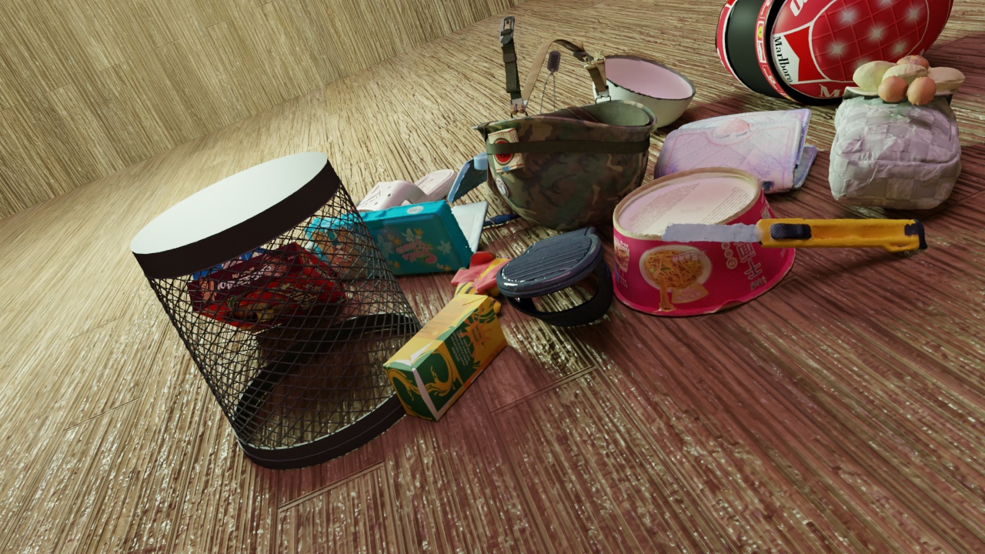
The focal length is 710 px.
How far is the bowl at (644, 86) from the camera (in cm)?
106.1
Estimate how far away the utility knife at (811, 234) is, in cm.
60.3
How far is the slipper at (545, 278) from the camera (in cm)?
69.7
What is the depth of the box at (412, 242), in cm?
94.4
